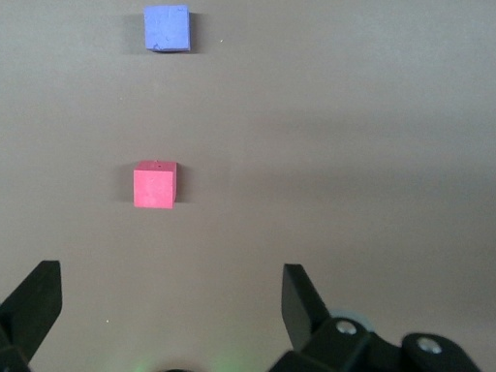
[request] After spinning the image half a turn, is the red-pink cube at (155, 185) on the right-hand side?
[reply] Yes.
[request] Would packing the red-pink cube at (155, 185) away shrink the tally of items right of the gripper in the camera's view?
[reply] No.
